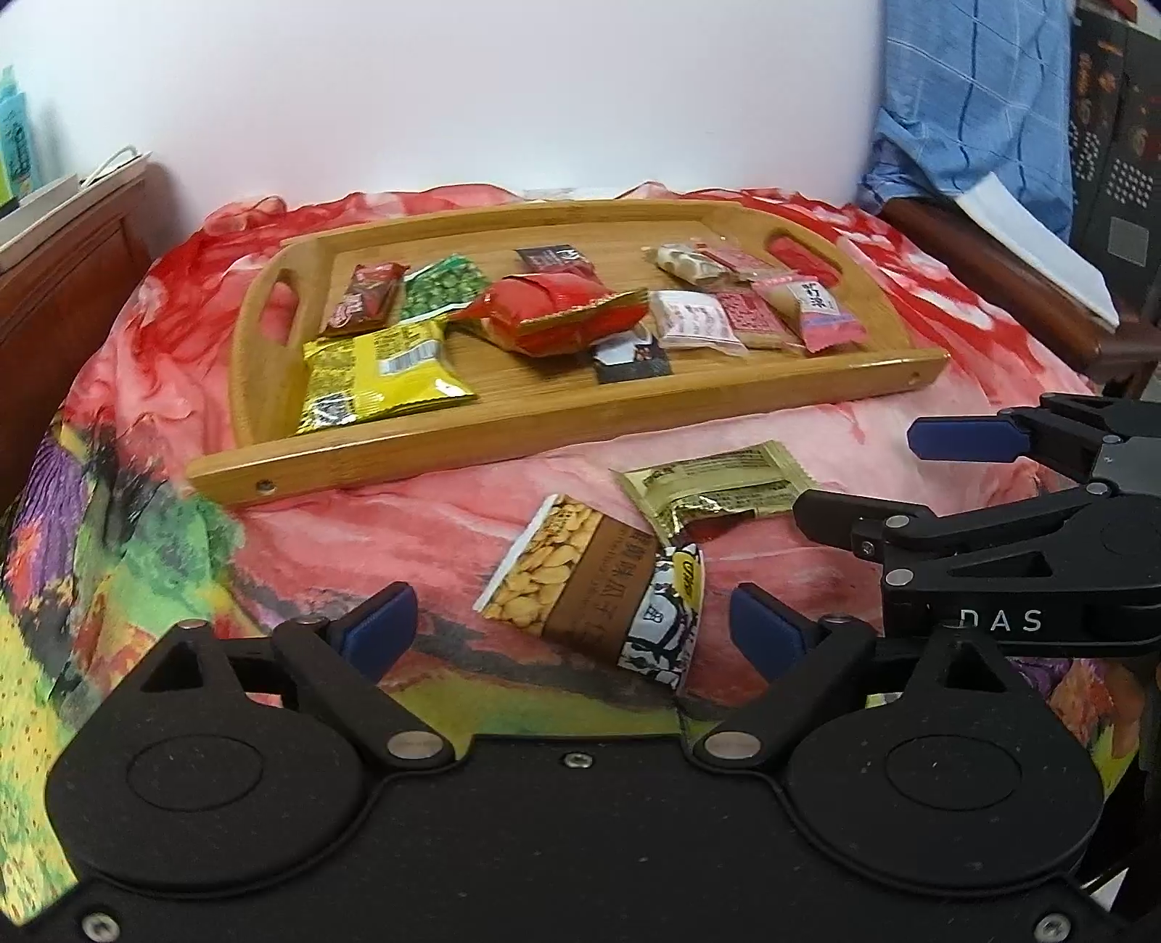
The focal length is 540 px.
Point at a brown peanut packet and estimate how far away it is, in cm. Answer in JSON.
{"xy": [582, 581], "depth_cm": 17.1}
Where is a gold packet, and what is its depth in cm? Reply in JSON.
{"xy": [695, 499], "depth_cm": 19.9}
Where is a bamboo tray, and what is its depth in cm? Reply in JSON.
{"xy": [530, 407], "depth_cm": 20.4}
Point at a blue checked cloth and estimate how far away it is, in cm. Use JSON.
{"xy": [961, 99], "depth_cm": 51.0}
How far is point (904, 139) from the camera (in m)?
0.540
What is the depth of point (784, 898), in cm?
3.6
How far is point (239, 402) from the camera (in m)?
0.193
